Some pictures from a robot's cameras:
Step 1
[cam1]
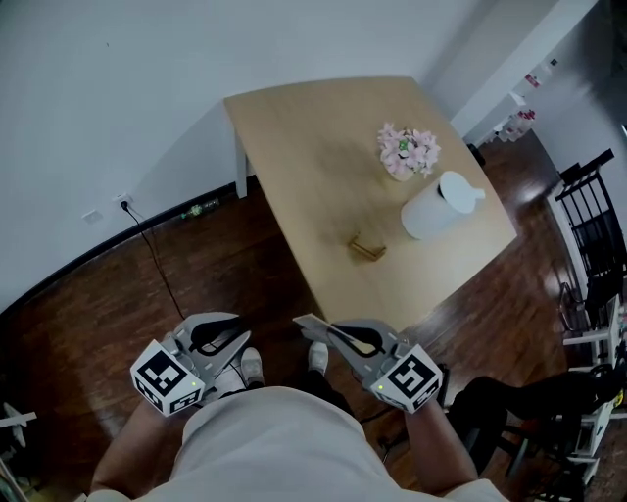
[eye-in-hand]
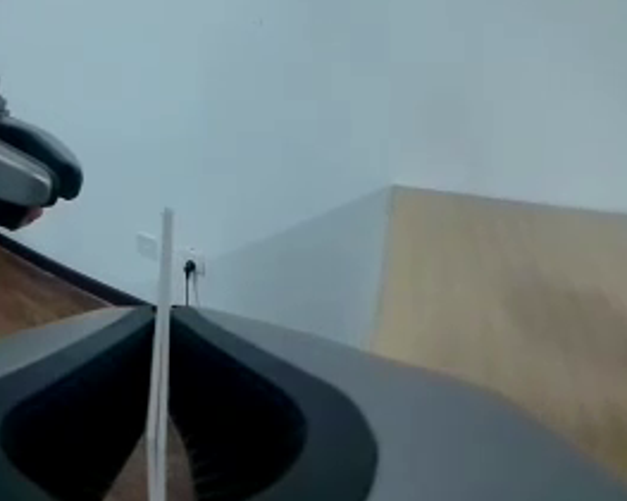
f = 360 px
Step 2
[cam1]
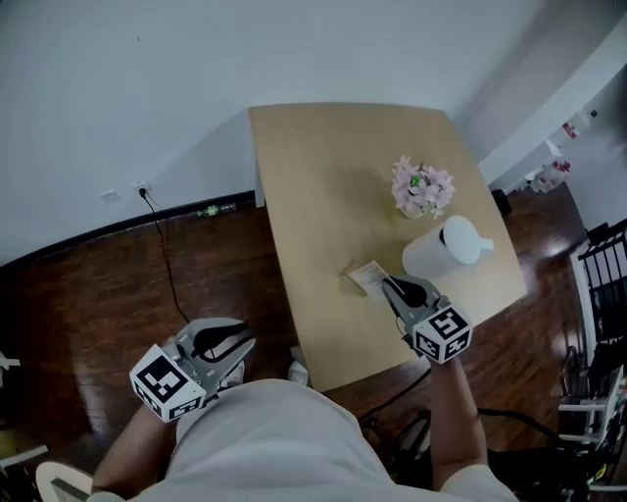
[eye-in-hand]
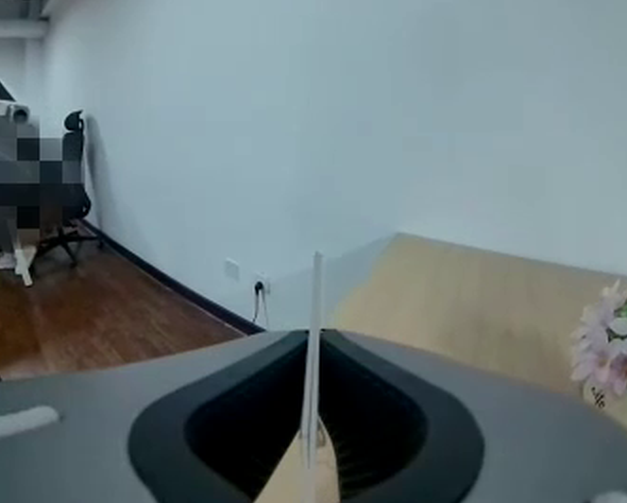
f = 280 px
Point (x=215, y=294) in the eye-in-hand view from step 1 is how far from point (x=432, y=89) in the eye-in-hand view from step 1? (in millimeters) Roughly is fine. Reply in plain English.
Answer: It comes to 928 millimetres.
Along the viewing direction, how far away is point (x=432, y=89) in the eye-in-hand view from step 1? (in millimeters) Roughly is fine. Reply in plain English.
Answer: Around 784 millimetres.
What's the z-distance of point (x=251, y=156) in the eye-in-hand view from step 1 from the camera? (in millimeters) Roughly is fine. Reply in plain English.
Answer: Estimated at 971 millimetres.
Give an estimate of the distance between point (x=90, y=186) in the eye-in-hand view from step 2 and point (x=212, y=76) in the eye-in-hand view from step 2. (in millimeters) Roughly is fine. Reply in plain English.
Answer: About 1978 millimetres.
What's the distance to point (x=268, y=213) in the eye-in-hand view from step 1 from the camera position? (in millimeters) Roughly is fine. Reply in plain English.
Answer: I'd say 1054 millimetres.
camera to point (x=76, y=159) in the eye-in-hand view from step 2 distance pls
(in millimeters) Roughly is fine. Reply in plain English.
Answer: 1943 millimetres from the camera.
